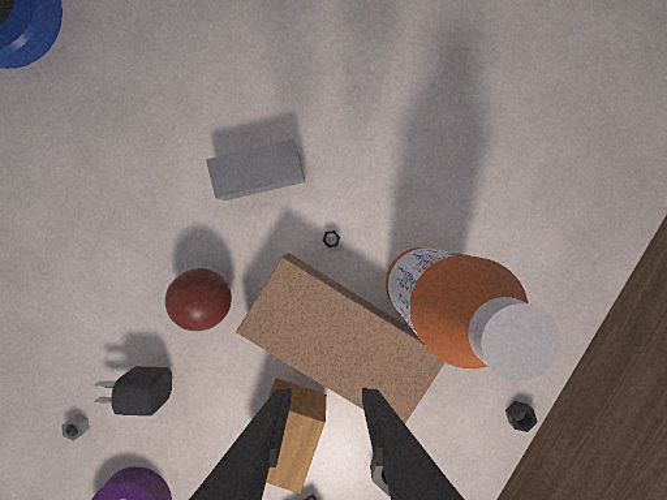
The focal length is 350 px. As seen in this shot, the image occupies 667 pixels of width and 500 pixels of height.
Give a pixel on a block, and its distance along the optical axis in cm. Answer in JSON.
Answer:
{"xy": [255, 171], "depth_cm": 25.5}

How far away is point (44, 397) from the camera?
0.29 meters

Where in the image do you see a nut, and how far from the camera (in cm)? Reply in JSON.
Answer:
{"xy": [335, 242], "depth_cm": 27.9}

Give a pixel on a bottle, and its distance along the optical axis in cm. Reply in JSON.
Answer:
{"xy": [470, 310], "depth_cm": 15.0}

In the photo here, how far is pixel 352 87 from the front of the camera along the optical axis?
0.902 feet

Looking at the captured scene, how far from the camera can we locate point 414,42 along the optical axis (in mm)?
273

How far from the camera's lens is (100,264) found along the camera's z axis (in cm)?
28.3

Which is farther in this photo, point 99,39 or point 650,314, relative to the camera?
point 650,314

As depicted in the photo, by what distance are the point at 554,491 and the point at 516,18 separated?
72.7 centimetres

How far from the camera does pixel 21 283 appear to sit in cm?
28.4

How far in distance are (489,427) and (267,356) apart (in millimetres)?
195

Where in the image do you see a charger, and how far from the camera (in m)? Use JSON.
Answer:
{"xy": [138, 391], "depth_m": 0.251}

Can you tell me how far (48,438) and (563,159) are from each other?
0.48 metres

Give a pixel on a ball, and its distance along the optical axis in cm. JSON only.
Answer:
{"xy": [198, 300], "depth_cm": 23.9}

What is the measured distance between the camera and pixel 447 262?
0.18m

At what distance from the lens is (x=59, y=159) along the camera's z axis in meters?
0.28

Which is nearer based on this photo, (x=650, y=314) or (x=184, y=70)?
(x=184, y=70)

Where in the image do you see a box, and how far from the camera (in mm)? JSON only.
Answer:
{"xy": [339, 337], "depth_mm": 248}

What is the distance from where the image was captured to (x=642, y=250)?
0.28m

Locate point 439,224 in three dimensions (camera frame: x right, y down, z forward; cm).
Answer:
(8.6, -2.1, 28.1)

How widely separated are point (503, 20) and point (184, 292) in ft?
1.04

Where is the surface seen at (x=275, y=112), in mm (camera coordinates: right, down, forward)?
(-46, -110, 276)
